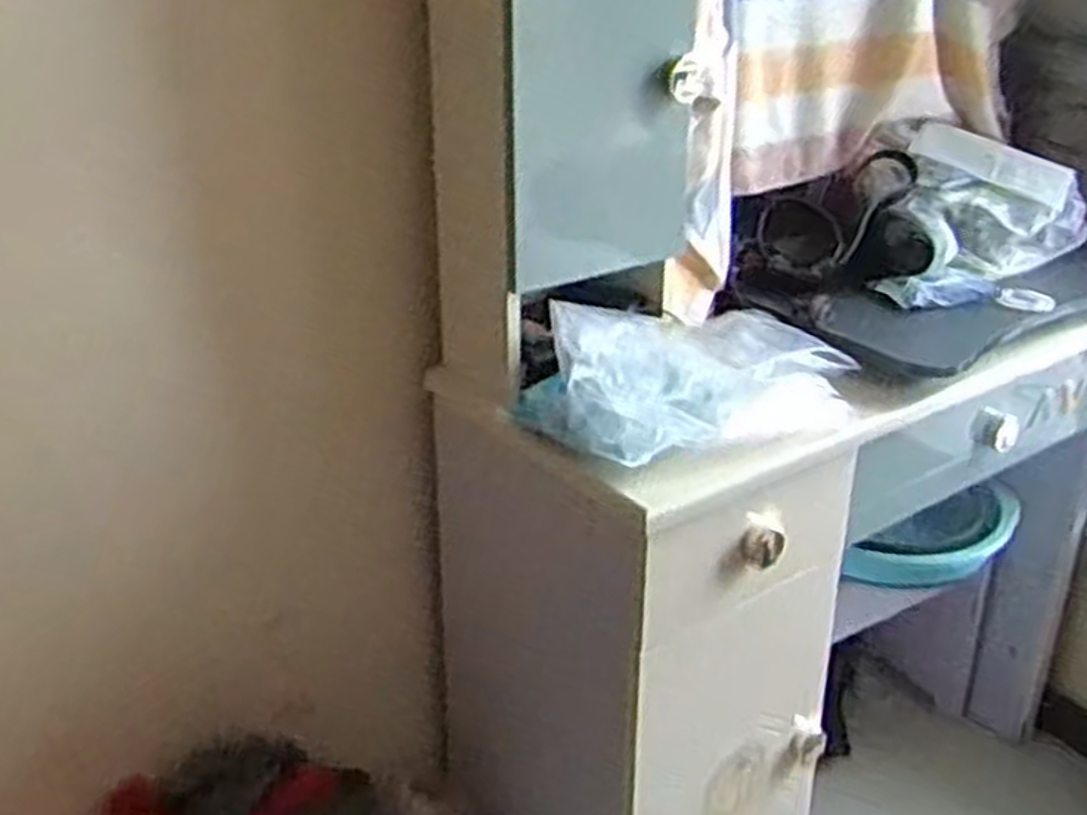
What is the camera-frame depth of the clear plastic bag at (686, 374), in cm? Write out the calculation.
Edge pixels: (520, 395), (849, 411)
Real size parallel to the image plane ≈ 35.3 cm
Size in pixels = √((849 - 520)² + (411 - 395)²) = 329 px
Focal length ≈ 1100 px
Distance = focal length · real size / size in pixels = 1100 · 35.3 / 329 = 118.0 cm
